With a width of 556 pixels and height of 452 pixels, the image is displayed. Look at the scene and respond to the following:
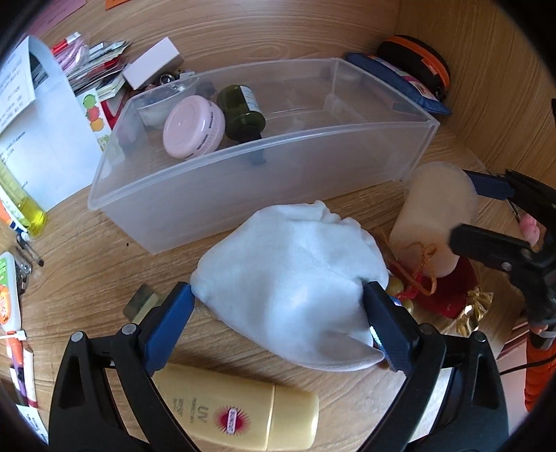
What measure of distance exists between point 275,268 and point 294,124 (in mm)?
197

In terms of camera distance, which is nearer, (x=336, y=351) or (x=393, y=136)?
(x=336, y=351)

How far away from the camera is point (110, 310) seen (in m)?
0.119

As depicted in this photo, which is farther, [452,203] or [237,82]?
[237,82]

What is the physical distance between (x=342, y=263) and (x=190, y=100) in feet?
0.593

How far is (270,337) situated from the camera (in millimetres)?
84

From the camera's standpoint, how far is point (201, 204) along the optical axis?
0.404 ft

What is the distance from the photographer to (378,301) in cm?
8.6

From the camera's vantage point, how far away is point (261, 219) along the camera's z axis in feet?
0.352

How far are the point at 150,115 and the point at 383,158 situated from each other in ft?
0.790

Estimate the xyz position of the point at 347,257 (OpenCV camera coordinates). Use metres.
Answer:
(0.036, 0.016, 0.105)

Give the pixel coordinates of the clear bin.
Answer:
(243, 195)

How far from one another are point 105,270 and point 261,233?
14.7 cm

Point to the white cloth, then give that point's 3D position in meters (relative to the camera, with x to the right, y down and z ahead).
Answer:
[295,278], at (0.008, 0.023, 0.092)

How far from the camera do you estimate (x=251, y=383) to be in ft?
0.297

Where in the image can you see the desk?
(87, 271)

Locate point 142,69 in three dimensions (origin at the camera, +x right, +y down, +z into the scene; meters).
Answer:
(-0.162, -0.186, 0.165)

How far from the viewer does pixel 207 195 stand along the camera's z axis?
0.118 meters

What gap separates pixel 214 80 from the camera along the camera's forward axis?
0.596 feet

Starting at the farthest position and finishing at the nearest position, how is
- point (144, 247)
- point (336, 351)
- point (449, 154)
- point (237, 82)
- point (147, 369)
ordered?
point (449, 154) > point (237, 82) > point (144, 247) > point (336, 351) > point (147, 369)
